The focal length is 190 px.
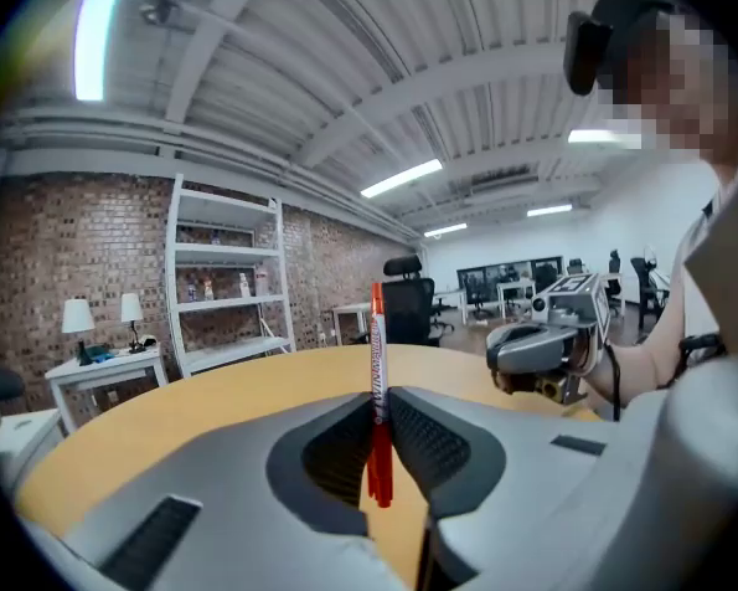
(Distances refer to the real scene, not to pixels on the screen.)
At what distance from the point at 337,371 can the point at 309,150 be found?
2.51 meters

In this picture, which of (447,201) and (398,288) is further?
(447,201)

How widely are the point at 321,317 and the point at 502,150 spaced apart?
3.79 metres

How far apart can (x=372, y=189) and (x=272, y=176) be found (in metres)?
1.32

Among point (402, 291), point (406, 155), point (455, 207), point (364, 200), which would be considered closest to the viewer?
point (402, 291)

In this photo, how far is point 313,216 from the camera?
283.2cm

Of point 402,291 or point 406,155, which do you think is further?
point 406,155

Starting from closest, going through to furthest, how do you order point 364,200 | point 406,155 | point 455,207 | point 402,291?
point 402,291
point 406,155
point 364,200
point 455,207

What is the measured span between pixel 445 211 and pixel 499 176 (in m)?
1.51

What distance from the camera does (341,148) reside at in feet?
6.96

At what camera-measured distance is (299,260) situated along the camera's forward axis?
102.08 inches

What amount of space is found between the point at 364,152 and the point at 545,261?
202.36 inches

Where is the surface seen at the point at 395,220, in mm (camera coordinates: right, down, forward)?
(577, -1695, 4012)

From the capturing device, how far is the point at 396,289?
1.56 meters

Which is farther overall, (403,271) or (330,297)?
(330,297)

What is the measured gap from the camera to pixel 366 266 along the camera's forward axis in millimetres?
3935

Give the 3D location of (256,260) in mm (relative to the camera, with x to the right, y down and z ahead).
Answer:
(-1143, -358, 1726)

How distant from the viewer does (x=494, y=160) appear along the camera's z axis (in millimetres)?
2095

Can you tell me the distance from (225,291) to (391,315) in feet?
5.69

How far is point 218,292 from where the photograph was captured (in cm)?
166.4

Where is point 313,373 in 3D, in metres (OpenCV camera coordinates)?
(-0.158, 0.218, 0.495)

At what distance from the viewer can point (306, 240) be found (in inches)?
106.78

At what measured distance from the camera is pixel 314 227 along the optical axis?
2.85 meters
